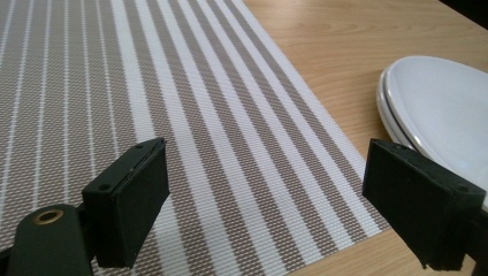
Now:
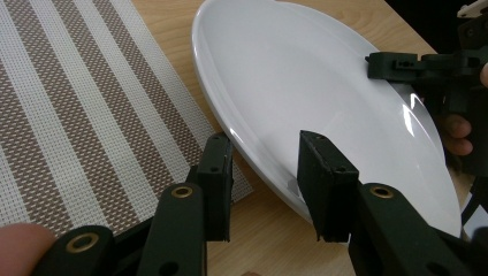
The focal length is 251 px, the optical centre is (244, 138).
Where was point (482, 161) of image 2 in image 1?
out of view
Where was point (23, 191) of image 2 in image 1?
[252, 190]
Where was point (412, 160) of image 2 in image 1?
out of view
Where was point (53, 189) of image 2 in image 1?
[267, 192]
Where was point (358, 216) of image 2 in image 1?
on the gripper
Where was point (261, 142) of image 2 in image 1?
hidden
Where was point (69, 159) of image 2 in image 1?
[273, 173]
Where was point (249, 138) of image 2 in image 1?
hidden
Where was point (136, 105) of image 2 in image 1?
[308, 139]
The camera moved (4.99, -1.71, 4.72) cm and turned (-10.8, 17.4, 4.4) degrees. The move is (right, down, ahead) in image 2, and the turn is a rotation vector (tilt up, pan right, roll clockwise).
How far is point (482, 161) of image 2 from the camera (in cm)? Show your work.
Match in image 1: out of view, so can't triangulate
Depth ≈ 22.8 cm
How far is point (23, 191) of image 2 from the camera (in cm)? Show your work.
Match in image 1: (252, 190)
Lens distortion: small
Without the rotation = (252, 190) rotated by (10.8, -17.4, -4.4) degrees = (177, 145)
Parallax in x = 177 − 23 = 154 px
Pixels from centre = 177 − 244 = -67 px
Depth = (focal length × move right − pixels from centre × move ahead) ÷ parallax = (251 × 4.99 − (-67) × 4.72) ÷ 154 = (1252.49 − (-316.24)) ÷ 154 = 1568.73 ÷ 154 = 10.2 cm
